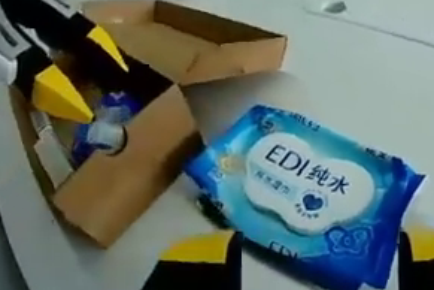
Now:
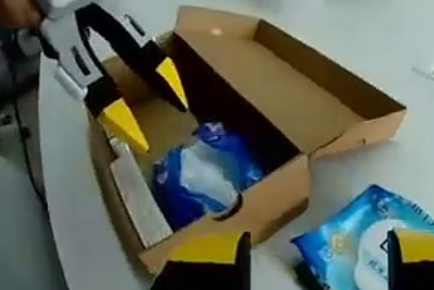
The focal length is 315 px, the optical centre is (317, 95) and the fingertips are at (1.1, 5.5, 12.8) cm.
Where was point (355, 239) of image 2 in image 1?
[242, 157]
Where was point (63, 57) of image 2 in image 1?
out of view
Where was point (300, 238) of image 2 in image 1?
[189, 165]
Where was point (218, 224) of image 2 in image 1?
[113, 160]
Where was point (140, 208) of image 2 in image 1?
[55, 166]
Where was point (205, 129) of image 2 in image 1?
[109, 98]
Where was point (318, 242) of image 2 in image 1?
[207, 165]
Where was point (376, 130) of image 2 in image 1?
[253, 59]
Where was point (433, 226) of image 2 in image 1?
[318, 131]
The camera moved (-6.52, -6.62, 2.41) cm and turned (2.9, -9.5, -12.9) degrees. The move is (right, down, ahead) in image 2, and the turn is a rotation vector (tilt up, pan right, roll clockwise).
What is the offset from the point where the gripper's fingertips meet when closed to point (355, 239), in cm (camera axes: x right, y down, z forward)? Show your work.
In image 1: (242, 157)
Lens distortion: too large to triangulate
Estimated depth ≈ 24.7 cm
Right of the camera ≈ 3.2 cm
Down from the camera ≈ 12.3 cm
Offset = (right, down, depth) − fingertips = (3.2, 12.3, 24.7) − (1.1, 5.5, 12.8) = (2.1, 6.8, 11.9) cm
Is that point where the fingertips would close? no
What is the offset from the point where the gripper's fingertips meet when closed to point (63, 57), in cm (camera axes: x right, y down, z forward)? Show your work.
In image 1: out of view, so can't triangulate
Estimated depth ≈ 17.9 cm
Right of the camera ≈ -19.2 cm
Down from the camera ≈ -2.9 cm
Offset = (right, down, depth) − fingertips = (-19.2, -2.9, 17.9) − (1.1, 5.5, 12.8) = (-20.3, -8.4, 5.1) cm
Is that point where the fingertips would close? no
